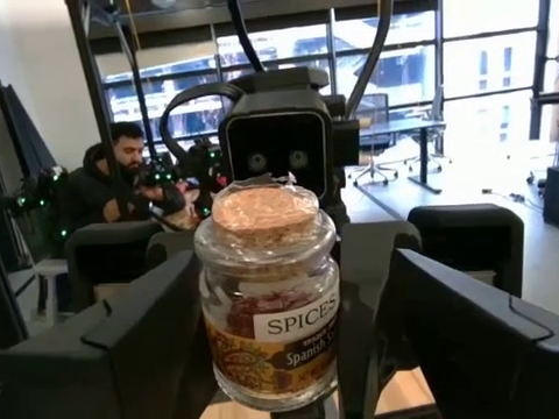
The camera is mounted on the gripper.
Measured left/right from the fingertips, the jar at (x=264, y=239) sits 0.4 in to the left.
